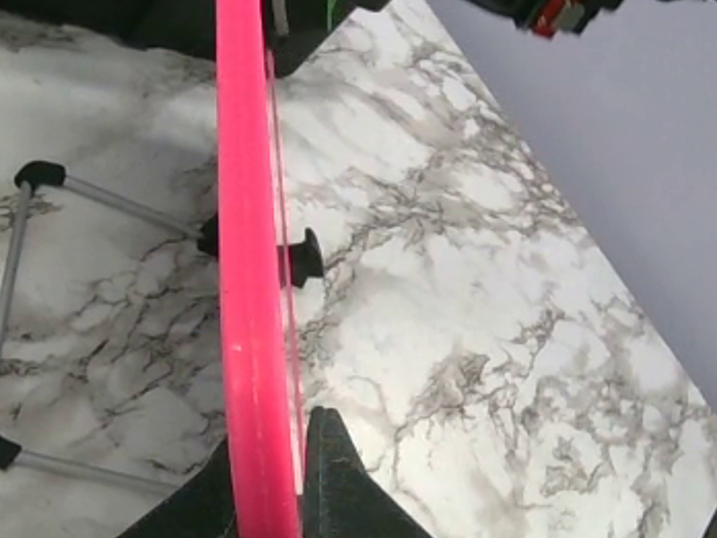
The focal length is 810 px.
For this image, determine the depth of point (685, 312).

approximately 81.0 cm

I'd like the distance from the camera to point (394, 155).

approximately 63.6 cm

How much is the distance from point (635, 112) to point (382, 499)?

approximately 76.9 cm

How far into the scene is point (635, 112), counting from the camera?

approximately 79.9 cm

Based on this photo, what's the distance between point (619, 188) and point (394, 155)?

approximately 29.7 cm

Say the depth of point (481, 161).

approximately 73.5 cm

